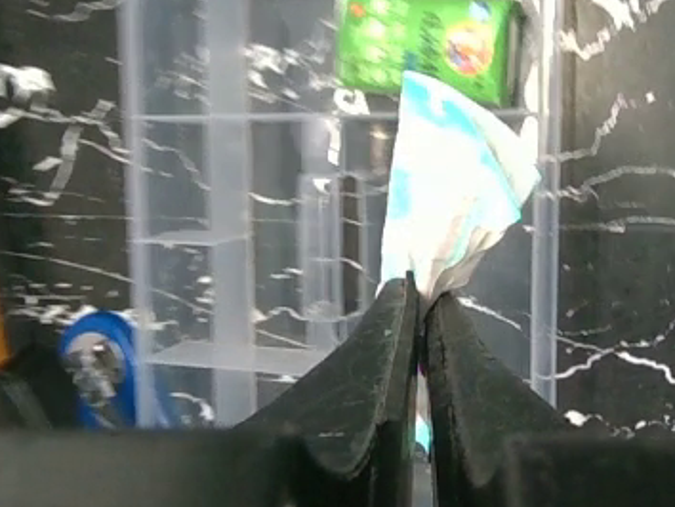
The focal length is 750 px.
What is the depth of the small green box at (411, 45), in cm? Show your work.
Real size ≈ 5.8 cm
Opposite edges: (339, 41), (514, 52)
Apparent size = √((514 - 339)² + (52 - 41)²) = 175 px
Distance = focal length × real size / apparent size = 750 × 5.8 / 175 = 24.9 cm
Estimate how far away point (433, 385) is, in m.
0.101
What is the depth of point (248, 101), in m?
0.285
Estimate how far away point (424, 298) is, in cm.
13.3
